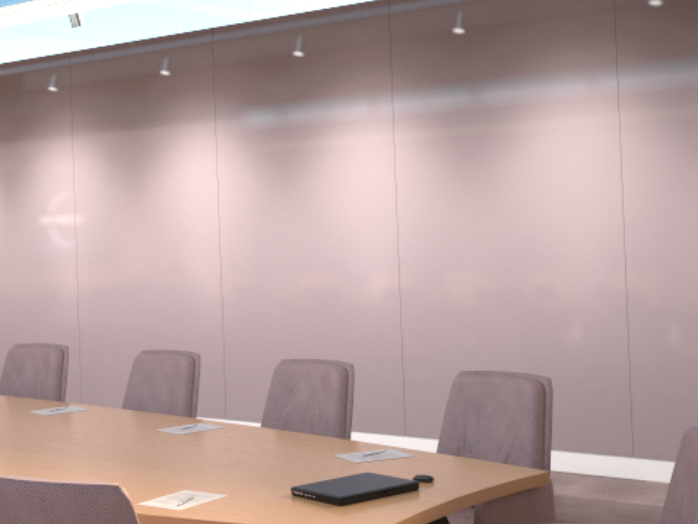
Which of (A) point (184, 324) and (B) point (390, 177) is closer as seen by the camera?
(B) point (390, 177)

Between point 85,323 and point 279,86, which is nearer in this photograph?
point 279,86

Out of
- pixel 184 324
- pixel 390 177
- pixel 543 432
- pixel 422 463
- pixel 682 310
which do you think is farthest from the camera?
pixel 184 324

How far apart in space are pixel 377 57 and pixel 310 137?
0.76 m

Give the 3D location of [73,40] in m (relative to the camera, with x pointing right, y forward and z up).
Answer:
(-2.35, 10.85, 1.90)

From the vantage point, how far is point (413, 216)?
8602 mm

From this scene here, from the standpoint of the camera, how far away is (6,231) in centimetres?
1096

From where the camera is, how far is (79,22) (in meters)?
8.55

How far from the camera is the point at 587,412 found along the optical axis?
7.98 meters

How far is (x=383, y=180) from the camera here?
8.72 metres

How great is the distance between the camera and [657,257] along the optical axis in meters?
7.68

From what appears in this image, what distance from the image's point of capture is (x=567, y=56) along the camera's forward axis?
793 cm

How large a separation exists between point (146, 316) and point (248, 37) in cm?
234

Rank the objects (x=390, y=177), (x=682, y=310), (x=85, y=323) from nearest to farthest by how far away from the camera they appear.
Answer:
(x=682, y=310) → (x=390, y=177) → (x=85, y=323)

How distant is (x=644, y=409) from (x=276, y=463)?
12.6 ft

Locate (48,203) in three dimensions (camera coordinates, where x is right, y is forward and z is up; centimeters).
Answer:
(-250, 1063, 49)

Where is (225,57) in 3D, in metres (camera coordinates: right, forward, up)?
(-0.91, 9.45, 1.51)

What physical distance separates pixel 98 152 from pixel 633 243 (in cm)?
449

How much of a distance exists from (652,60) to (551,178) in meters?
0.92

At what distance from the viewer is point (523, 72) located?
26.6 feet

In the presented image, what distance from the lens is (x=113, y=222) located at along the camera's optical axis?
10207 millimetres

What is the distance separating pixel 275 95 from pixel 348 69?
0.65m
